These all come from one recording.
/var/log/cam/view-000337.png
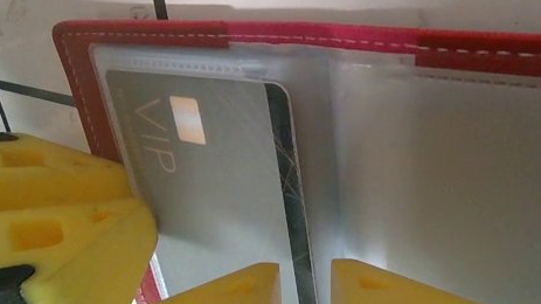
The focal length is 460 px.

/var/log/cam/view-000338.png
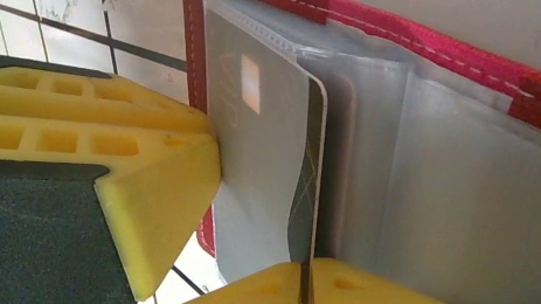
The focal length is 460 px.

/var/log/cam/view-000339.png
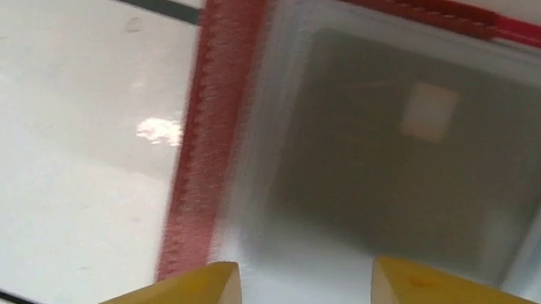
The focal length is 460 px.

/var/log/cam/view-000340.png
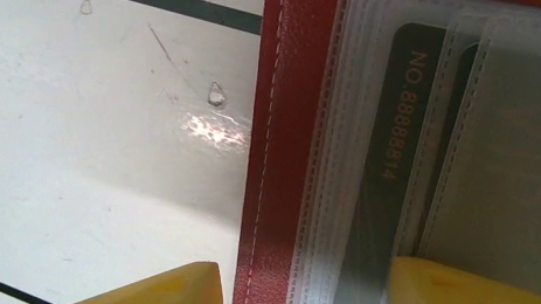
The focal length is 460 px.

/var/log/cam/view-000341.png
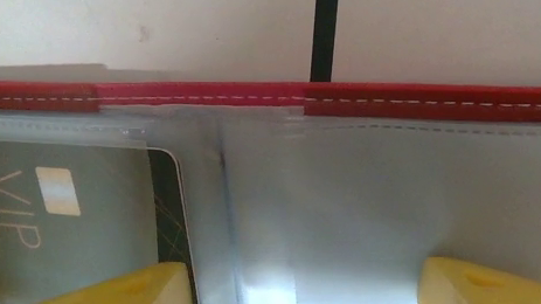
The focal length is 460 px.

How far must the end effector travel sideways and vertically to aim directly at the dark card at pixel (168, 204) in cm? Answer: Left: 2.7 cm; up: 1.6 cm
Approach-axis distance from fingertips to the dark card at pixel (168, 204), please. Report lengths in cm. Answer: About 0.6 cm
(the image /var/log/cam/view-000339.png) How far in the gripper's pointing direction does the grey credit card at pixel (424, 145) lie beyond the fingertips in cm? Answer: About 1.5 cm
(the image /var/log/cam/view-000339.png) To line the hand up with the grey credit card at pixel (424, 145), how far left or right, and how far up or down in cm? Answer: Right: 2.5 cm; up: 2.4 cm
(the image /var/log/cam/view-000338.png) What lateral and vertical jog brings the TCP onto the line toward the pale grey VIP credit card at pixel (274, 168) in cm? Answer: Left: 0.7 cm; up: 1.4 cm
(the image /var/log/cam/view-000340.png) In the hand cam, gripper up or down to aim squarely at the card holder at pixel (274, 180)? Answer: Up
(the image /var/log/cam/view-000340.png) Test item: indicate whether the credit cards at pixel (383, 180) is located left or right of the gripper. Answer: Right
